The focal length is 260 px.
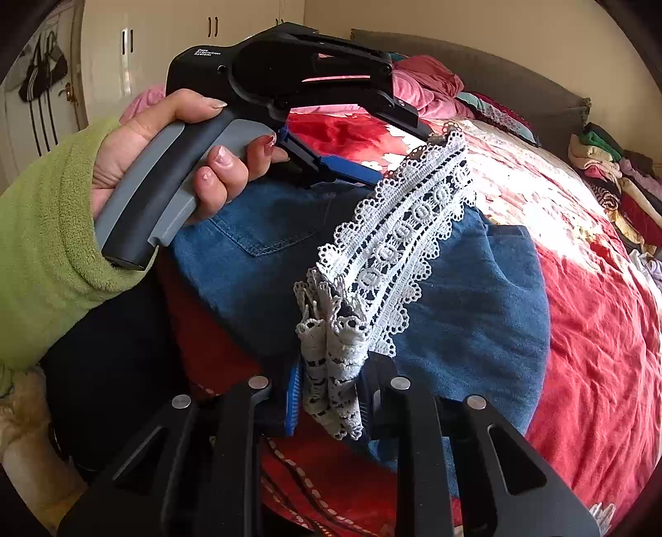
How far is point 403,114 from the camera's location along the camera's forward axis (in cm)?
13.5

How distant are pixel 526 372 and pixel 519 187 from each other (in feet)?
1.168

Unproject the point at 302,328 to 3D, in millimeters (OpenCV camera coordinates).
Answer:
(-10, 23, 99)

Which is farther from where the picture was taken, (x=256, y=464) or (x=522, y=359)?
(x=522, y=359)

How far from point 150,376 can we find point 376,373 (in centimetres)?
15.8

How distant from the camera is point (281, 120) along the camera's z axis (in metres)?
0.133

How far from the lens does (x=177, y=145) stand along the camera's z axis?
0.102m

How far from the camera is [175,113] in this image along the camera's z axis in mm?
99

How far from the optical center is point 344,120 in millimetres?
397

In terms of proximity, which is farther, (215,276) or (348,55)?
(215,276)

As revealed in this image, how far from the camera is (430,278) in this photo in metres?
0.154

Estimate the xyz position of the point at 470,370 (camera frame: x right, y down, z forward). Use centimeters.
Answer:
(8.0, 5.6, 12.0)

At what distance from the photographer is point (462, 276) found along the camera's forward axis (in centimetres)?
15.5

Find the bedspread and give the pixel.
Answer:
(600, 330)

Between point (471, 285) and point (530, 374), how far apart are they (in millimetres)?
74

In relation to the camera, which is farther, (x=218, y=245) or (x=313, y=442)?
(x=218, y=245)

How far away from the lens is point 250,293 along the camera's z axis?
0.516 ft

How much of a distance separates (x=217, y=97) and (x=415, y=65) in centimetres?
175.6
